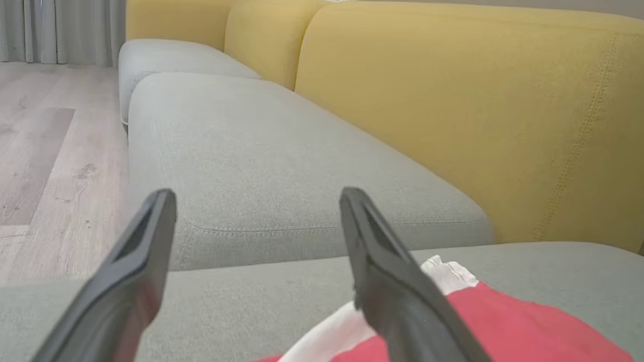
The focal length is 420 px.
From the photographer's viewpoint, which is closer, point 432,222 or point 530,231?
point 432,222

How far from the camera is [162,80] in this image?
1246 mm

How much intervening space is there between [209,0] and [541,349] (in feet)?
8.548

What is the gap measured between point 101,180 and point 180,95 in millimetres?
483

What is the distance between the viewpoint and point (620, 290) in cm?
49.7

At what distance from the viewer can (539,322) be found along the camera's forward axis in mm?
333

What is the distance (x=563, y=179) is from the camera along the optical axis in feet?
2.395

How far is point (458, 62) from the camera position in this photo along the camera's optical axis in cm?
90.0

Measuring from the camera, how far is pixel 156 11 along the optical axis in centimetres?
237.2

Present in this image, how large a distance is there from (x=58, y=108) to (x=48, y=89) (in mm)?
430

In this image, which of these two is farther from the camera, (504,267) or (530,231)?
(530,231)

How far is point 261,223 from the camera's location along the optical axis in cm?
55.8

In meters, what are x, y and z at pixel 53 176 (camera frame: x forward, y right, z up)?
(1.246, -0.868, 0.012)

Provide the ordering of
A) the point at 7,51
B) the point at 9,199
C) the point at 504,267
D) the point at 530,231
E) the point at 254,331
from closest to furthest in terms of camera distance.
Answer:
1. the point at 254,331
2. the point at 504,267
3. the point at 530,231
4. the point at 9,199
5. the point at 7,51

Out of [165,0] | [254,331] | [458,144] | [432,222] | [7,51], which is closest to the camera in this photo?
[254,331]

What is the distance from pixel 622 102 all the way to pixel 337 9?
95.7cm

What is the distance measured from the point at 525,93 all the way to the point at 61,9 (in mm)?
3245

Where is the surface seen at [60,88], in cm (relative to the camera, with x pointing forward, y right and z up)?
(226.0, -154.0, 54.6)

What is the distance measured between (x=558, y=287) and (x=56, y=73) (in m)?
3.040

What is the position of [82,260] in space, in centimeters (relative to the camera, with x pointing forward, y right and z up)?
(90.6, -55.5, -18.6)

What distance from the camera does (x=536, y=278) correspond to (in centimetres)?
48.7

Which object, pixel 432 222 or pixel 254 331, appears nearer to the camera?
pixel 254 331

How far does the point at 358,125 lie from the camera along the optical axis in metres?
1.215
